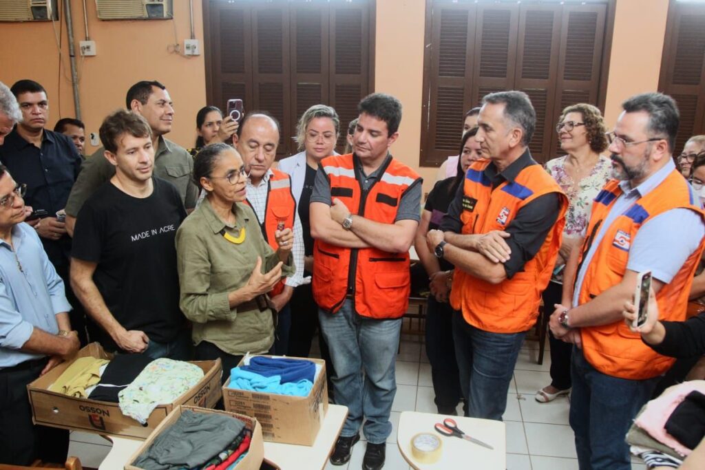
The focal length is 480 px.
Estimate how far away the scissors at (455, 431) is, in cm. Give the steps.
Edge pixels: (435, 429), (492, 447)
Physical span parallel to the image plane ≈ 21.0 cm
Span in pixels = √((492 − 435)² + (447 − 429)²) = 60 px
Depth = focal length × physical span ÷ span in pixels = 480 × 21.0 ÷ 60 = 168.0 cm
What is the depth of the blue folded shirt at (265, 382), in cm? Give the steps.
Edge pixels: (229, 376), (310, 391)
Physical span parallel to the image plane ≈ 26.8 cm
Span in pixels = √((310 − 229)² + (391 − 376)²) = 82 px
Depth = focal length × physical span ÷ span in pixels = 480 × 26.8 ÷ 82 = 156.9 cm
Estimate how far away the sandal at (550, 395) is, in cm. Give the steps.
Edge pixels: (534, 399), (569, 389)
Physical span parallel to the image plane ≈ 22.9 cm
Span in pixels = √((569 − 534)² + (399 − 389)²) = 36 px
Depth = focal length × physical span ÷ span in pixels = 480 × 22.9 ÷ 36 = 305.3 cm
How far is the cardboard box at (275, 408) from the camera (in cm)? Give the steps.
Edge pixels: (222, 400), (328, 400)
Physical span parallel to the image plane ≈ 33.9 cm
Span in pixels = 328 − 222 = 106 px
Depth = focal length × physical span ÷ span in pixels = 480 × 33.9 ÷ 106 = 153.5 cm
